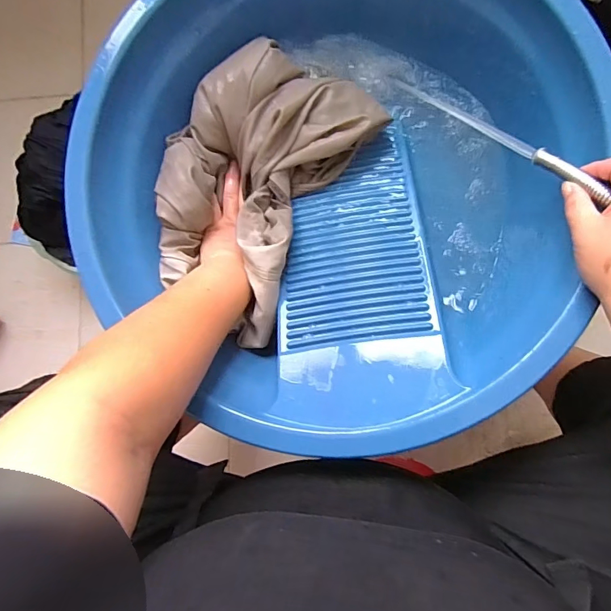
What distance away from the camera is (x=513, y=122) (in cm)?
41.1

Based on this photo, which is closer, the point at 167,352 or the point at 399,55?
the point at 167,352

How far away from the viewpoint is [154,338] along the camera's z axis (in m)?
0.31

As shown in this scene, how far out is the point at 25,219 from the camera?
0.75m

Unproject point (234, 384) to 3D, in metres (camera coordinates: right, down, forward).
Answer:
(-0.062, 0.073, 0.398)

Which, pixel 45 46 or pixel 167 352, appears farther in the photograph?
pixel 45 46

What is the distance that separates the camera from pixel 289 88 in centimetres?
43.6

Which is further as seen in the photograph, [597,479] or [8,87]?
[8,87]

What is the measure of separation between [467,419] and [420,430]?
3.8 centimetres

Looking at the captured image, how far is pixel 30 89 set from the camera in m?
1.01

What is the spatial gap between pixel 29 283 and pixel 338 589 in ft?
3.00

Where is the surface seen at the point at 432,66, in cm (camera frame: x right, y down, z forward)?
(14.8, -27.5, 45.7)

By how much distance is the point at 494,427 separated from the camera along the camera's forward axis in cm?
70.3

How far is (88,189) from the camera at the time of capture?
0.42 meters

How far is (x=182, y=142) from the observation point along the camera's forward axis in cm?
44.9

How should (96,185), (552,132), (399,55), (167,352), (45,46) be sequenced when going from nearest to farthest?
(167,352) < (552,132) < (96,185) < (399,55) < (45,46)

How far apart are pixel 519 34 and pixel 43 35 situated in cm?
105.0

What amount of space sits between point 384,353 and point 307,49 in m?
0.36

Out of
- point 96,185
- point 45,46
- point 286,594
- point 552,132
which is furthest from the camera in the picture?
point 45,46

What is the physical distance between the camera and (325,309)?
406mm

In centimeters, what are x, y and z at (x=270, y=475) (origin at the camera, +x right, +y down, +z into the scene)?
(-2.9, 15.9, 40.2)

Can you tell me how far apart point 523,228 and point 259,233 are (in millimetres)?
290

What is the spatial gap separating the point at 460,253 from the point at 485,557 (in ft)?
1.01
